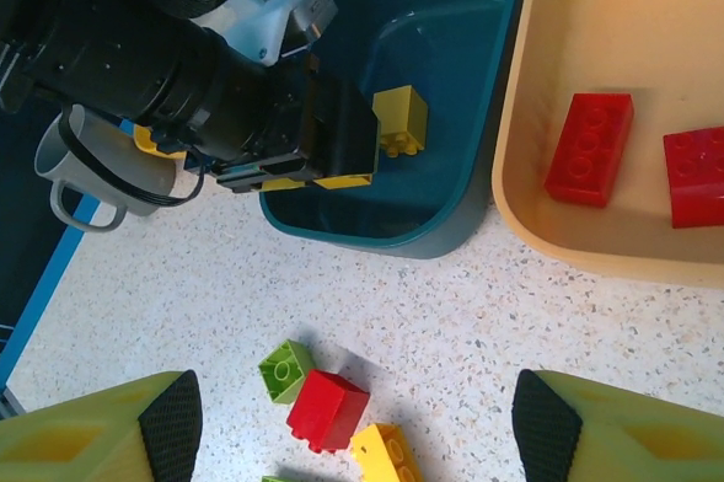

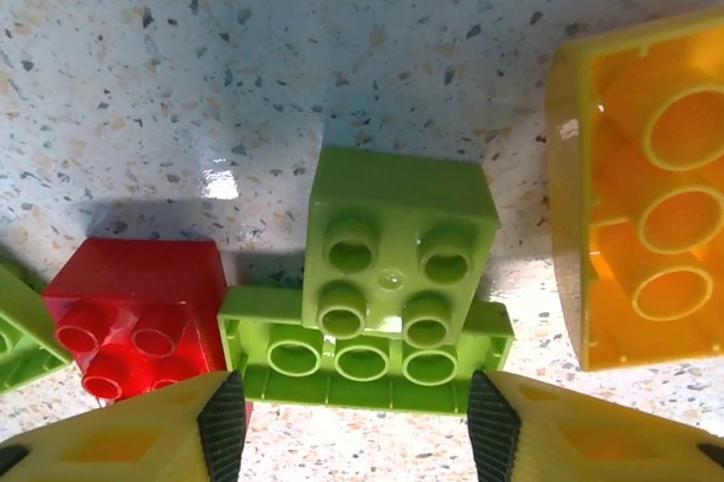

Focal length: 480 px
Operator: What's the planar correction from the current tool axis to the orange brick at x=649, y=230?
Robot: right 0.047 m, up 0.036 m
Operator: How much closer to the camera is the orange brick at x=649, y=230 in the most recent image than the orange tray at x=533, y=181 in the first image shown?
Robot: 0.211 m
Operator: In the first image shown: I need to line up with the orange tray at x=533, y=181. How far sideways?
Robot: right 0.107 m
